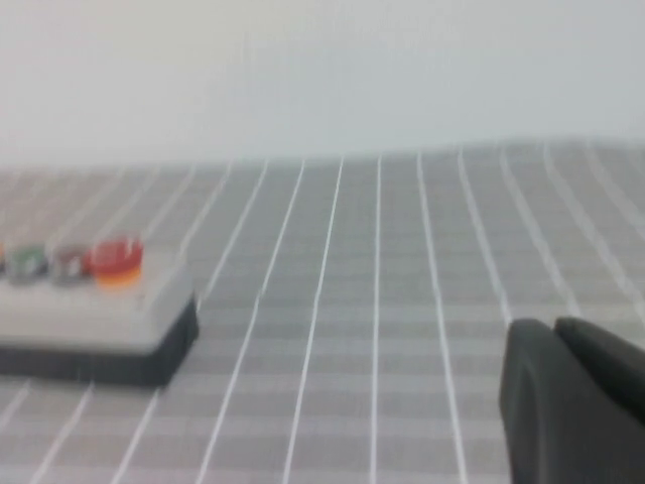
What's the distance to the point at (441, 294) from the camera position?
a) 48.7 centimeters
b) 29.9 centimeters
a
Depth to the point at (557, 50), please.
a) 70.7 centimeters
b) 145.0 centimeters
a
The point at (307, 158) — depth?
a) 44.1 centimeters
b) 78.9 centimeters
b
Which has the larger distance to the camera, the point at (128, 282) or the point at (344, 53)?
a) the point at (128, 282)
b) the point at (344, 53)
b
